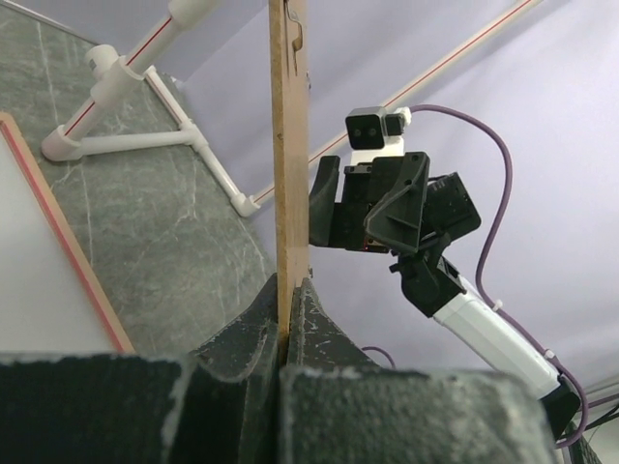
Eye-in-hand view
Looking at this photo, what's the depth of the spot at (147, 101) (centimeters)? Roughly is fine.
84 cm
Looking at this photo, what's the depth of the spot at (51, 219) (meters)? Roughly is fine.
0.51 m
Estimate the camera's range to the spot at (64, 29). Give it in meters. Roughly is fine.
0.74 m
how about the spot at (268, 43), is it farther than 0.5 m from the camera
yes
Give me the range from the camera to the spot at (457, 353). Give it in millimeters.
818 mm
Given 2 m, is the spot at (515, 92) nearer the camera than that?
yes
